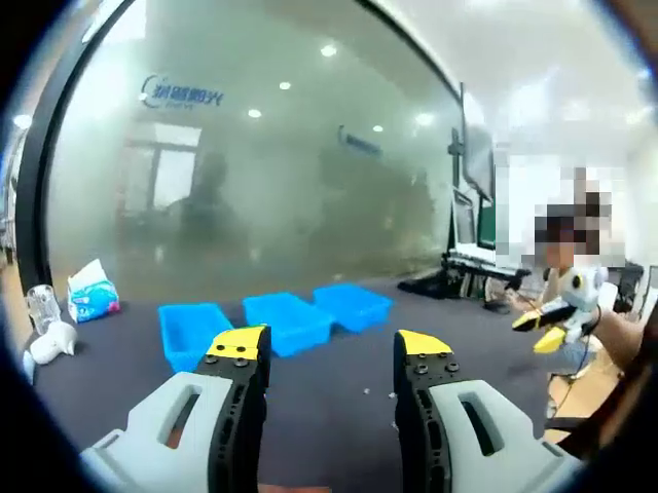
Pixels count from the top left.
* **the surface at [466, 142] → the surface at [282, 305] length:** 71.9 cm
* **the surface at [258, 311] → the surface at [336, 305] length:** 17.0 cm
* **the surface at [336, 158] → the surface at [473, 318] length:** 65.1 cm
* **further back: the surface at [473, 318] or the surface at [336, 158]:** the surface at [336, 158]
* **farther one between the surface at [336, 305] and the surface at [256, 206]:** the surface at [256, 206]
* **nearer of the surface at [466, 142] and the surface at [258, 311]:** the surface at [258, 311]
* **the surface at [282, 305] distance from viewpoint:** 44.1 cm
